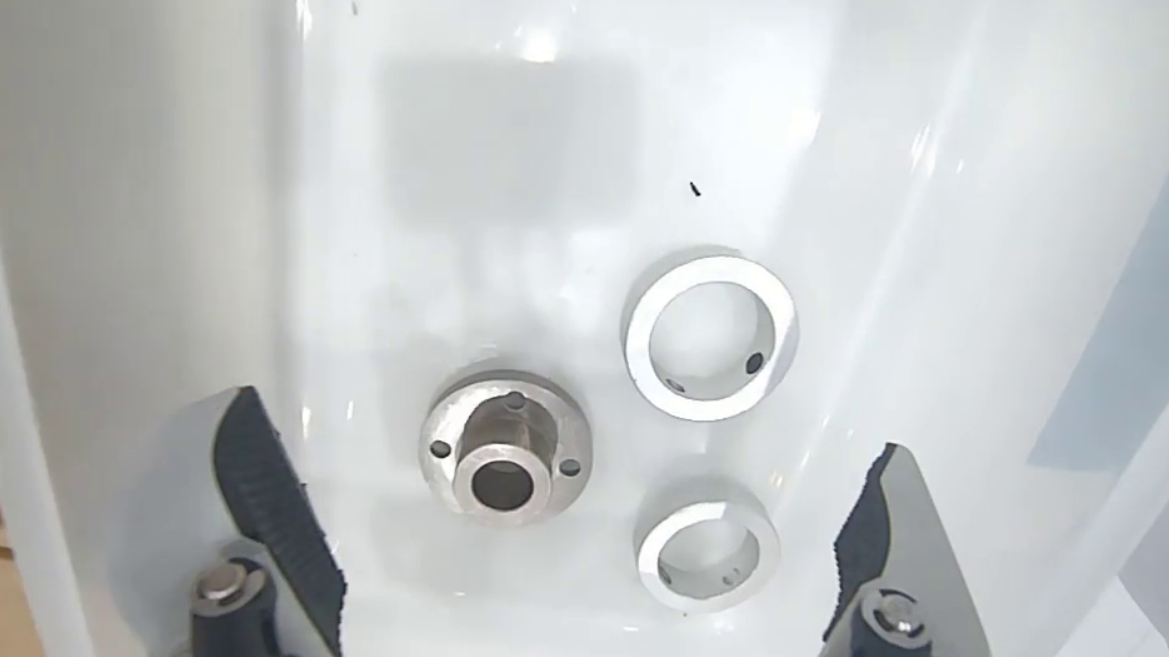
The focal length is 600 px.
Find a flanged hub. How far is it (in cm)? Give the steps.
Location: (504, 472)
Edge pixels: (421, 458), (590, 441)
Apparent size = √((590 − 421)² + (458 − 441)²) = 170 px
True size ≈ 5.5 cm
Distance from the camera = focal length × true size / apparent size = 600 × 5.5 / 170 = 19.4 cm
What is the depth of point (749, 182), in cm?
16.6
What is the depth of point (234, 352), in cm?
18.3
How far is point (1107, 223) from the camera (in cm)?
17.3
